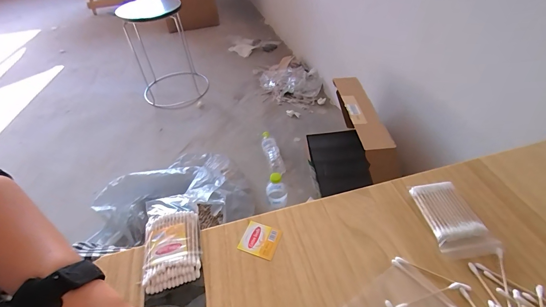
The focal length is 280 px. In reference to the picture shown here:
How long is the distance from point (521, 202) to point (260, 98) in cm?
124.6

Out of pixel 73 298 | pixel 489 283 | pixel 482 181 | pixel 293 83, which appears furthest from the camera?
pixel 293 83

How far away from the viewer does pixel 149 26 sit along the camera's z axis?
2.15 m

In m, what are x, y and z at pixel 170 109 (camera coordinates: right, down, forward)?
(-0.553, -0.239, 1.492)

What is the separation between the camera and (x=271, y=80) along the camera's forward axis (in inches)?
58.78

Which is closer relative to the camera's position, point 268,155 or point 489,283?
point 489,283

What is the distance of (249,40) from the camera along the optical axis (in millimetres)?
1873

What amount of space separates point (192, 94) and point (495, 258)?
1494mm

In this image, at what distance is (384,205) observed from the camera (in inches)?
13.80

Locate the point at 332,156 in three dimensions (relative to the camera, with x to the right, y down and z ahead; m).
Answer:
(0.219, 0.010, 1.010)

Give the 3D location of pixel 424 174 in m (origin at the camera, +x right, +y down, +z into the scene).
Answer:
(0.207, 0.028, 0.380)

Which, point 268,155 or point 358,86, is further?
point 268,155

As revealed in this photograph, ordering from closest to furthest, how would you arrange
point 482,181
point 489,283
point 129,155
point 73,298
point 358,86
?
1. point 73,298
2. point 489,283
3. point 482,181
4. point 358,86
5. point 129,155

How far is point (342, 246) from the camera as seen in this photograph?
320mm

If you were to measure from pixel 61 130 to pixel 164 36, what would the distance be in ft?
3.58

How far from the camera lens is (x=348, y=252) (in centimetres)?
31.4

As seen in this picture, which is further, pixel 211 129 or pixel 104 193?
pixel 211 129

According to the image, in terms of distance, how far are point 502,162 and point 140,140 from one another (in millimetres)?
1353

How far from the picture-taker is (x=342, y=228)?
33.6cm

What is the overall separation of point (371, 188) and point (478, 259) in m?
0.13

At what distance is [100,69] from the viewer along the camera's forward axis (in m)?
1.93

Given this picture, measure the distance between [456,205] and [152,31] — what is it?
2369 millimetres

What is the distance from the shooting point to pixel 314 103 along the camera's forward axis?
1.38 metres
